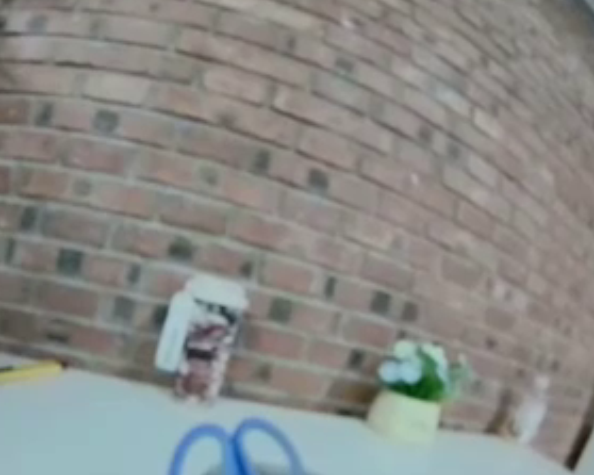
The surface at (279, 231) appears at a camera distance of 54.4cm.
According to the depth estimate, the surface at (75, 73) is 45.4cm from the camera.
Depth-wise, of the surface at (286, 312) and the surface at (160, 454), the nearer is the surface at (160, 454).
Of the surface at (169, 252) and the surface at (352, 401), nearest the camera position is the surface at (169, 252).
